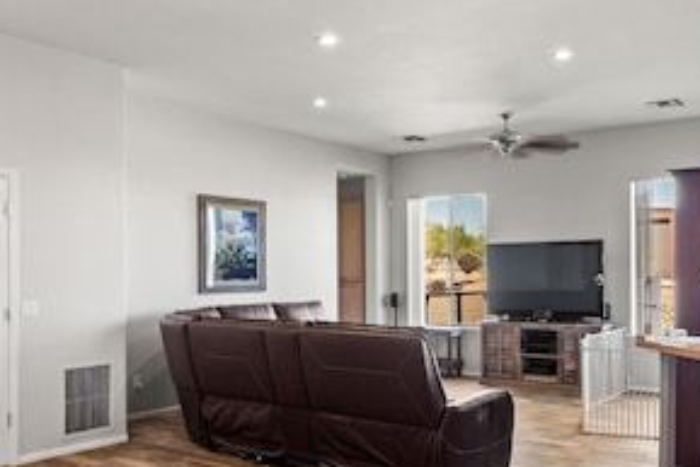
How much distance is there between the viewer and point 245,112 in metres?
7.61

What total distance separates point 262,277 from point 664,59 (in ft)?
15.6

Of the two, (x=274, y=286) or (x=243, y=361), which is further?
(x=274, y=286)

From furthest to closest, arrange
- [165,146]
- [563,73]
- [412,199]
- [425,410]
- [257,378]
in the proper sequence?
[412,199], [165,146], [563,73], [257,378], [425,410]

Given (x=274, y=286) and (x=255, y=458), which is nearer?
(x=255, y=458)

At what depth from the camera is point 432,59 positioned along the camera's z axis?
568 centimetres

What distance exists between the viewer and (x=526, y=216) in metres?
8.91

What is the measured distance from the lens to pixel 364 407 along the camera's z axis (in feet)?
14.2

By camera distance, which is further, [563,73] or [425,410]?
[563,73]

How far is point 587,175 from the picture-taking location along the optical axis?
8.42 meters

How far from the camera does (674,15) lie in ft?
15.3

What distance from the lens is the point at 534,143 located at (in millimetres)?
6544

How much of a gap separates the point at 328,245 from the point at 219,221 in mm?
1859

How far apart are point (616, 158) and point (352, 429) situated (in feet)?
17.6

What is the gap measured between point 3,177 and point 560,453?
4.49 metres

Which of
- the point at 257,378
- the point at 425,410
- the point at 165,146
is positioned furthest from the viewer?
the point at 165,146

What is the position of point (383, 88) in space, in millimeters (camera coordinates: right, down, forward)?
(328, -1304, 6580)

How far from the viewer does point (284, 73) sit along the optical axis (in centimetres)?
612

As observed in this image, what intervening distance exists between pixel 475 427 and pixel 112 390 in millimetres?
3074

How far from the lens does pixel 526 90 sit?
660 cm

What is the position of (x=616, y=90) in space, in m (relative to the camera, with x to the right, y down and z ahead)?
(2.50, -1.31, 6.58)

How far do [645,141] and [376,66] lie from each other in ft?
12.5

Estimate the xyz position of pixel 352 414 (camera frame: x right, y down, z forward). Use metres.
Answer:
(0.02, 1.17, 4.41)
